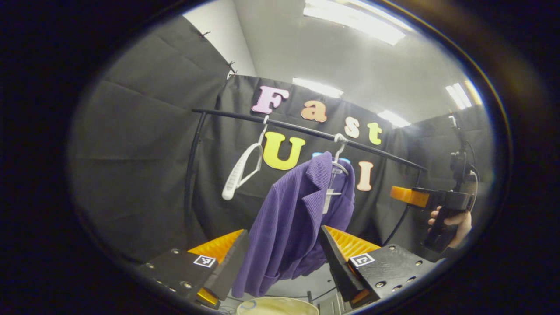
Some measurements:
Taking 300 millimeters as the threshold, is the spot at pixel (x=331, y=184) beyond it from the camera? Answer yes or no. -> yes
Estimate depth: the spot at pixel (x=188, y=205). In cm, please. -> 42.5
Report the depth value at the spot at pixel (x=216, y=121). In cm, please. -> 103.7
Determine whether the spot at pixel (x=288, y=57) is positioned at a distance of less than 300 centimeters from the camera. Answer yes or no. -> yes
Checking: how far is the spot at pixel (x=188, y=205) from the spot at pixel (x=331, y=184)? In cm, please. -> 52.8
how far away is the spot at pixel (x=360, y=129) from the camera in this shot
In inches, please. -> 47.8
